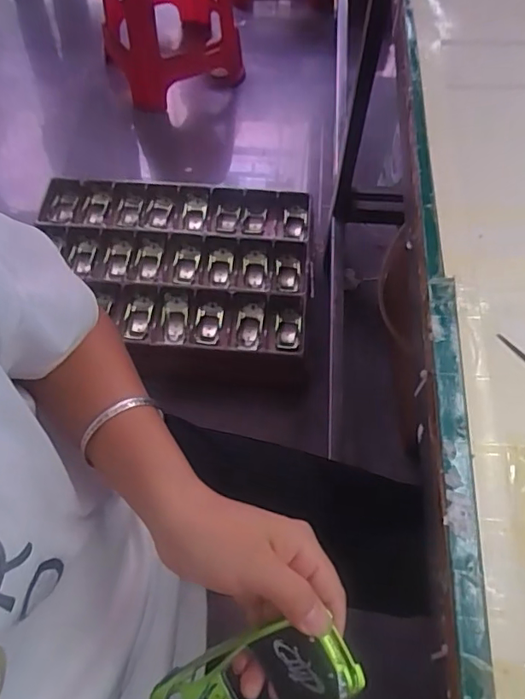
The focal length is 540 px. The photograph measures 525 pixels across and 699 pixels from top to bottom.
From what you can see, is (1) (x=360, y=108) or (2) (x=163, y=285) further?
(2) (x=163, y=285)

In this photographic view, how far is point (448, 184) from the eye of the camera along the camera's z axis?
0.452 meters

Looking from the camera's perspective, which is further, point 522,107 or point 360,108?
point 360,108

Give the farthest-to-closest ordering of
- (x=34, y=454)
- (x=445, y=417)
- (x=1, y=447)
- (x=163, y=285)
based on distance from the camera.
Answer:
(x=163, y=285) > (x=445, y=417) > (x=34, y=454) > (x=1, y=447)

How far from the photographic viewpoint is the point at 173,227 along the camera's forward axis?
1.288 metres

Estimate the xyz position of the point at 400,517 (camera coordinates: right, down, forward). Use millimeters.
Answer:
(129, 157, 503)

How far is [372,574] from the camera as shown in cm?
50.9

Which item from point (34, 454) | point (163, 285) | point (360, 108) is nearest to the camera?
point (34, 454)

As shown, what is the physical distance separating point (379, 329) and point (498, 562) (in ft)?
3.001

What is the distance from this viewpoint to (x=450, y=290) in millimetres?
401

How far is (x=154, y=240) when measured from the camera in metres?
1.275

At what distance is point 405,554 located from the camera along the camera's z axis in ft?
1.645

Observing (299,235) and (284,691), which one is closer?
(284,691)

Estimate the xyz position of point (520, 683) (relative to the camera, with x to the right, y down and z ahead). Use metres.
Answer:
(0.134, 0.174, 0.279)

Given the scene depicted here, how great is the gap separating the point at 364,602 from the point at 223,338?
2.325ft

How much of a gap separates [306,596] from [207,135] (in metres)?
1.681

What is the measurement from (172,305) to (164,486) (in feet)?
3.014

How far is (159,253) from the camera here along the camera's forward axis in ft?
4.140

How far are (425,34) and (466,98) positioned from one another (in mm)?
86

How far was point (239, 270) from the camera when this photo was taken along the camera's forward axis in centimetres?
123.8

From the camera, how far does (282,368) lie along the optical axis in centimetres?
113.7

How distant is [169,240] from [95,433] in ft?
3.257

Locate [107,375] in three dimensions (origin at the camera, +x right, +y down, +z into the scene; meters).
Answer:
(-0.101, 0.017, 0.349)
